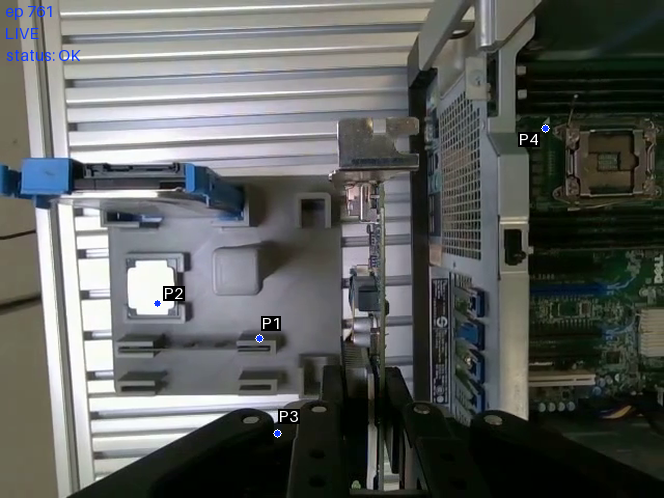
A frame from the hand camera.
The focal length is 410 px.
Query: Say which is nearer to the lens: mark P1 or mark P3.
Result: Mark P3.
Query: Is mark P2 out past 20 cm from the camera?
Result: Yes.
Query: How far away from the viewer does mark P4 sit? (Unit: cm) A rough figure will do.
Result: ~37 cm.
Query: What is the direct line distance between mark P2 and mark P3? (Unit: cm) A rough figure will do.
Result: ~30 cm.
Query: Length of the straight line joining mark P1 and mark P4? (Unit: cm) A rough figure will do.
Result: ~32 cm.
